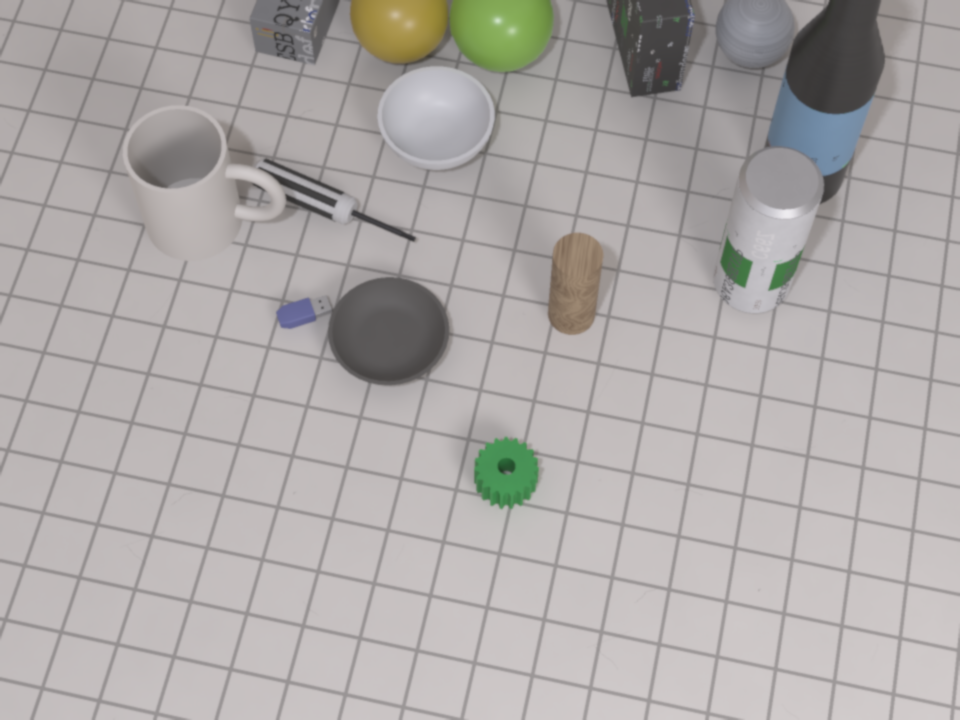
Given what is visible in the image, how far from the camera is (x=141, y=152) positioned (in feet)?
3.855

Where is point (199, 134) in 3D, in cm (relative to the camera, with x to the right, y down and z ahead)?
(-18.9, -15.2, 118.2)

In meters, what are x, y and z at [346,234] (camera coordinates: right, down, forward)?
(-0.093, -0.087, 1.221)

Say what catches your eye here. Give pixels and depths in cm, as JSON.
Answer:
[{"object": "bowl", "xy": [436, 117], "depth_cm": 125.9}, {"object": "cylinder", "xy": [574, 283], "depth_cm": 112.2}]

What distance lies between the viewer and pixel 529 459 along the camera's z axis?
112.2 centimetres

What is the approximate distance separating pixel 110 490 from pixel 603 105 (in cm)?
44.5

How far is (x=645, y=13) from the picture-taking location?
1194mm

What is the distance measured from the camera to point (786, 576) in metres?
1.113

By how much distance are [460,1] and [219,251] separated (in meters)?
0.245

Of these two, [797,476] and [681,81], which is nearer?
[797,476]

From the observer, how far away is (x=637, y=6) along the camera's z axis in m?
1.198

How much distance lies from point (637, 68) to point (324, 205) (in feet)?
0.795

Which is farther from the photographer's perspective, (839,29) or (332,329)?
(332,329)

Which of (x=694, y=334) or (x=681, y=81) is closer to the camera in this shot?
(x=694, y=334)

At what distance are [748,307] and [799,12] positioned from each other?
0.261 metres

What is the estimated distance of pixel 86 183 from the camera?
4.062 feet

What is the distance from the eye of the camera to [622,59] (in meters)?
1.281

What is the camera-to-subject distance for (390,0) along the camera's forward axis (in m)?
1.230
